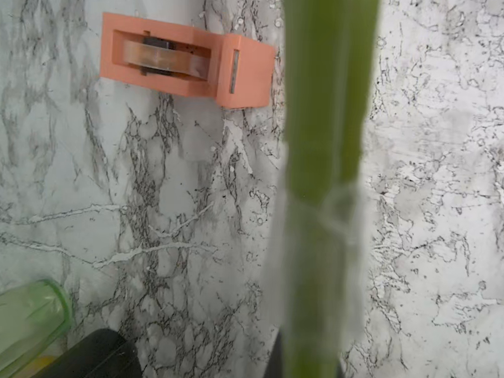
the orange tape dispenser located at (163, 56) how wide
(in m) 0.042 m
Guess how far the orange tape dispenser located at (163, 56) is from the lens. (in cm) 21.9 cm
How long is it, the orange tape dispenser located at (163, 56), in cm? 12.2 cm
